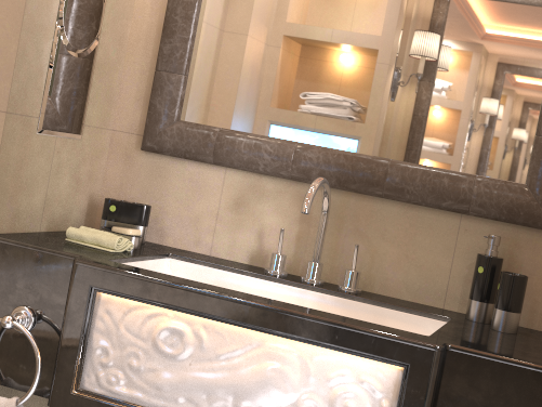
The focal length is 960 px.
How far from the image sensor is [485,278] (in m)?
2.24

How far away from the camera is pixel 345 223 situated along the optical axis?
2467 mm

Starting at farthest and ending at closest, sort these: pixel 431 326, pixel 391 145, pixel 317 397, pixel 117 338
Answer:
pixel 391 145
pixel 431 326
pixel 117 338
pixel 317 397

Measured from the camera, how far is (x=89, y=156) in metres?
2.60

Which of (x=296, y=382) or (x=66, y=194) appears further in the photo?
(x=66, y=194)

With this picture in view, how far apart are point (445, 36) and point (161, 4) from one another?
0.79m

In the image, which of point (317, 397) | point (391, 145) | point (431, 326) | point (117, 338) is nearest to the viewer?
point (317, 397)

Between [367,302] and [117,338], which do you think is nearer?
[117,338]

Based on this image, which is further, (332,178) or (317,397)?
(332,178)

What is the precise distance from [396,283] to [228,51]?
0.75 meters

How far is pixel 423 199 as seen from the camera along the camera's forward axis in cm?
237

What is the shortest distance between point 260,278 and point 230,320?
1.38 feet

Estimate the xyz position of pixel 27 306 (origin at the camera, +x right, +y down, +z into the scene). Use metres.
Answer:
(-0.55, 0.23, 2.20)

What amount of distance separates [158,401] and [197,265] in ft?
1.57

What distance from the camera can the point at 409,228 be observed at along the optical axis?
95.0 inches

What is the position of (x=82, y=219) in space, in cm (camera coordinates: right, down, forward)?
(-51, 4, 263)

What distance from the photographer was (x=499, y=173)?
2322 millimetres

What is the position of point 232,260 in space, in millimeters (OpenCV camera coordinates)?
(-103, 151, 2567)

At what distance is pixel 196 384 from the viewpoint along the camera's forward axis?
80.0 inches

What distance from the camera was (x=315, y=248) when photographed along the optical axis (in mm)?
2409

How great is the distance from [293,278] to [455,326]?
0.47 m

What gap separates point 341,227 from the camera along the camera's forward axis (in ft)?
8.10

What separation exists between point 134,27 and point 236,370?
43.5 inches
